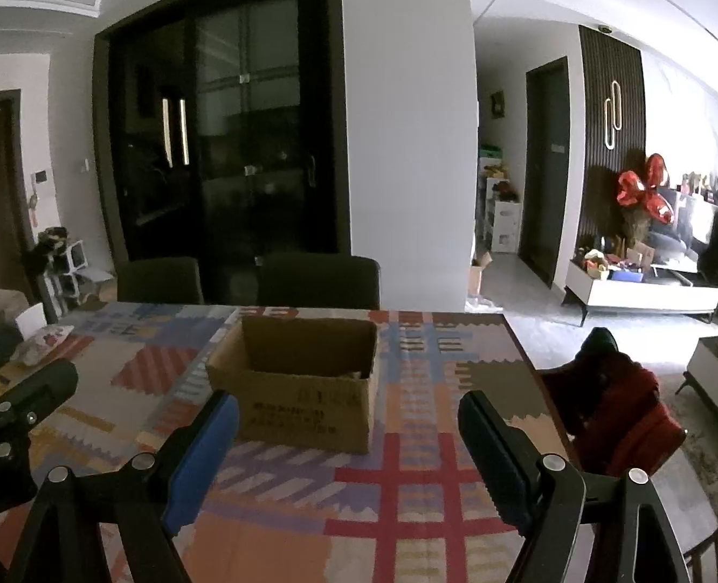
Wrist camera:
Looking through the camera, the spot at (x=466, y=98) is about 1.3 metres away.
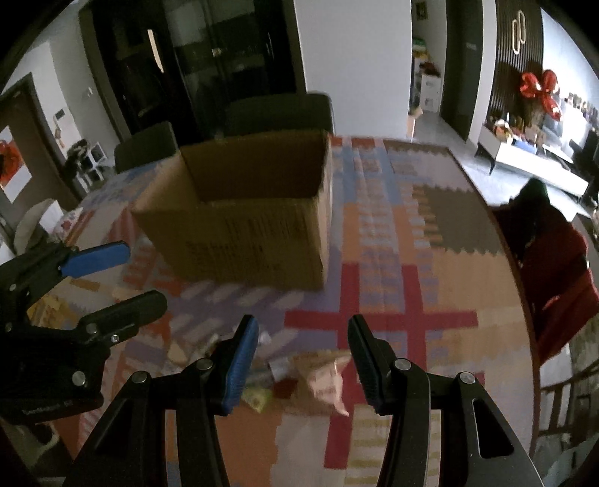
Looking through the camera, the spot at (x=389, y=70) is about 0.9 metres away.
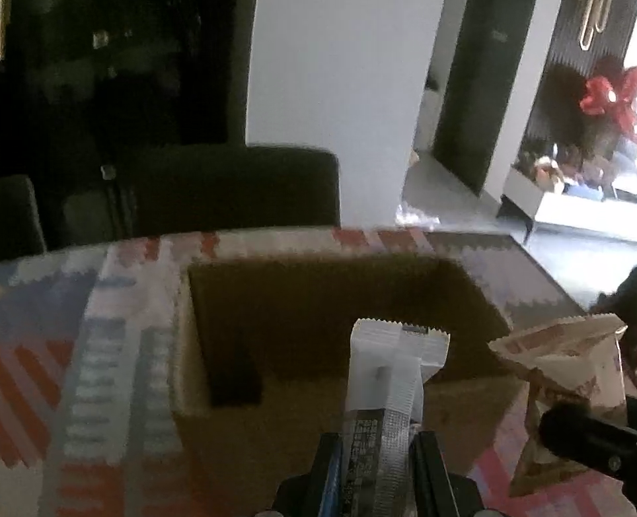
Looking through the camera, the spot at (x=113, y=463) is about 0.3 metres away.
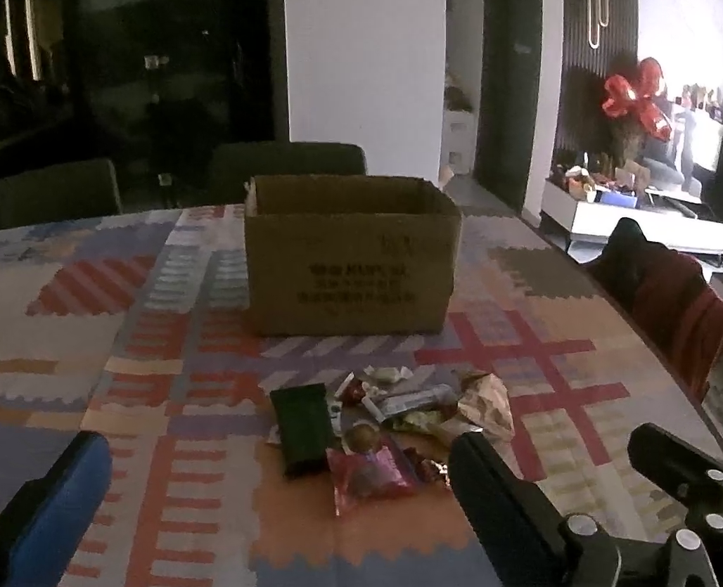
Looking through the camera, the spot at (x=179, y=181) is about 1.6 metres away.
